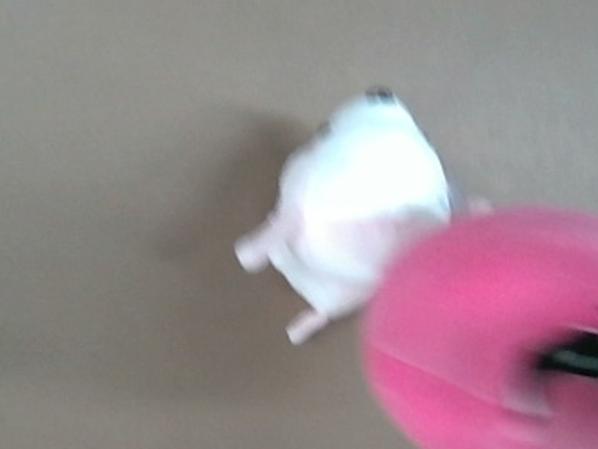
### What depth would a depth sensor at the camera report for the toy located at column 573, row 379? Round it.
roughly 32 centimetres

### Depth to the surface at column 288, row 149, please. Round it.
roughly 55 centimetres

### Can you tell how far the surface at column 562, row 168 is from the camera? Round it.
roughly 60 centimetres

### How far away does the surface at column 504, row 82 sit from the point where this was shot? Round it.
roughly 58 centimetres

